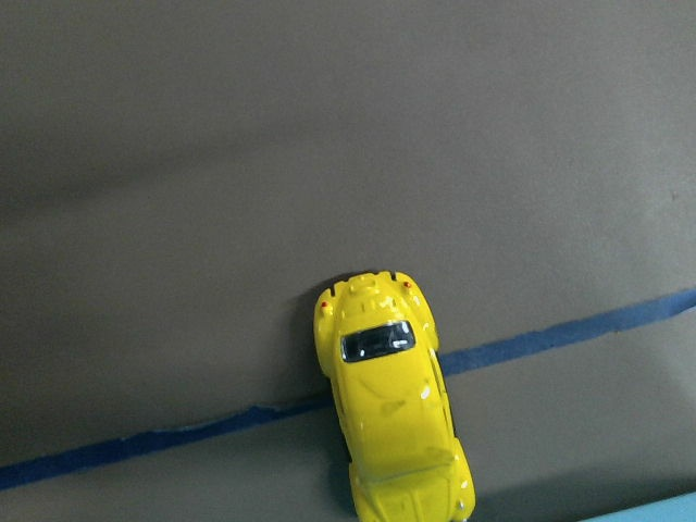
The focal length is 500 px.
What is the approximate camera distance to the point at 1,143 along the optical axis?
0.658 feet

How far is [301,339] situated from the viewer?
210 millimetres

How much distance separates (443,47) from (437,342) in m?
0.117

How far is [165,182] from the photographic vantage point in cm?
20.4

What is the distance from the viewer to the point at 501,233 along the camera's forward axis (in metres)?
0.208

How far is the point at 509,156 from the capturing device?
8.08 inches

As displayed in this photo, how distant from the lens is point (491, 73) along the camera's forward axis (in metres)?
0.202

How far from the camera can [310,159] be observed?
0.668ft

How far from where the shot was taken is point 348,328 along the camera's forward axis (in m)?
0.180

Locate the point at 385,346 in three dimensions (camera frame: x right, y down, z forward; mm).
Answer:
(13, 30, 174)

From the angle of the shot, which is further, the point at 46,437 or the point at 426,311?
the point at 46,437

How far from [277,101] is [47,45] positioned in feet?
0.306

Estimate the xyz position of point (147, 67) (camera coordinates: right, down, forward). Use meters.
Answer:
(-0.080, -0.076, 0.199)

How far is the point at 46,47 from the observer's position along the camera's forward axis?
198 millimetres

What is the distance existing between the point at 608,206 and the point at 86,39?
0.221 metres

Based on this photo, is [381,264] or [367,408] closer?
[367,408]

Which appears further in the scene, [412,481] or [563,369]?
[563,369]

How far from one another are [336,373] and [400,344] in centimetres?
2.5

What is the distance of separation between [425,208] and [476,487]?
0.402 feet

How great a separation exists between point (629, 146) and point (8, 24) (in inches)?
9.98

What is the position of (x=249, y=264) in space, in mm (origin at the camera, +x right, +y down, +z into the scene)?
(-41, 2, 207)
